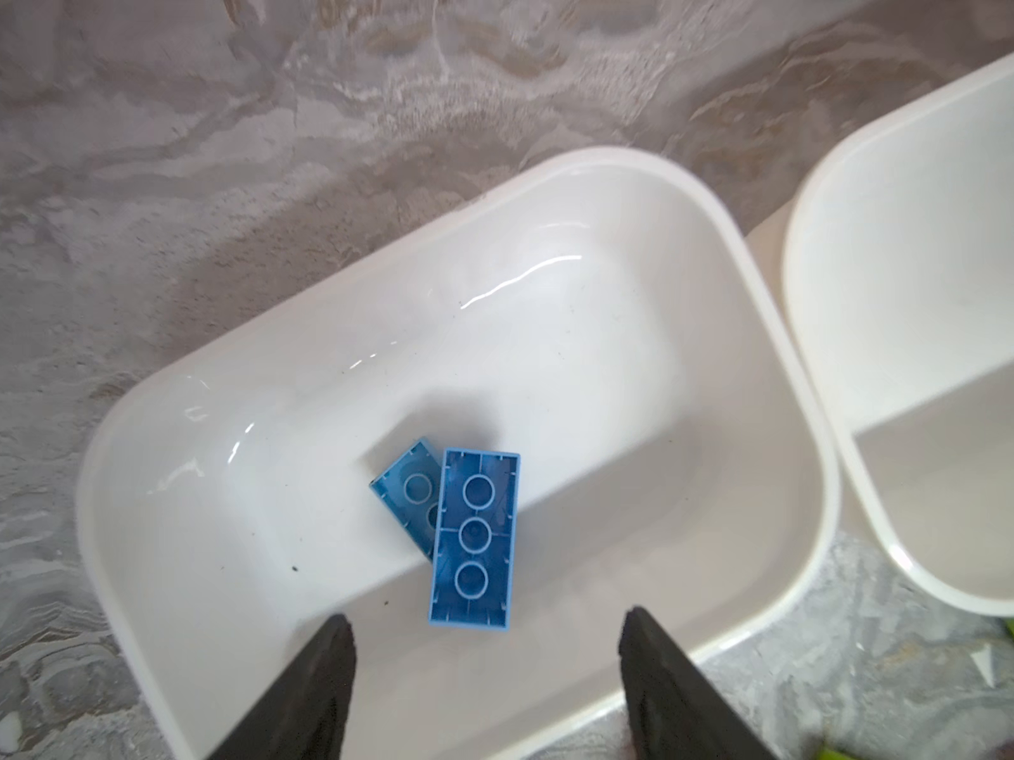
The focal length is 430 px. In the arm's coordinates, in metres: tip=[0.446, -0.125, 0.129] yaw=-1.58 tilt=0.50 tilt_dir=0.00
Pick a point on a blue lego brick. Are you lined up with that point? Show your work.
Blue lego brick: pixel (475, 534)
Where the gripper would land: (488, 530)
Gap right in the image ≈ -0.005 m
Gap up in the image ≈ -0.002 m
Image right, in the arm's axes = (cos(yaw), sin(yaw)) = (cos(-1.58), sin(-1.58)) = (-0.009, -1.000)
Image up, in the arm's axes = (-sin(yaw), cos(yaw)) = (1.000, -0.009)
Move = gap right · image right + gap up · image up = -0.005 · (-0.009, -1.000) + (-0.002) · (1.000, -0.009) = (-0.002, 0.005) m
New position = tip + move = (0.446, -0.125) + (-0.002, 0.005) = (0.444, -0.120) m
Distance to move = √((-0.002)² + 0.005²) = 0.005 m
Lined up (within 0.02 m)? 0.005 < 0.02, so yes
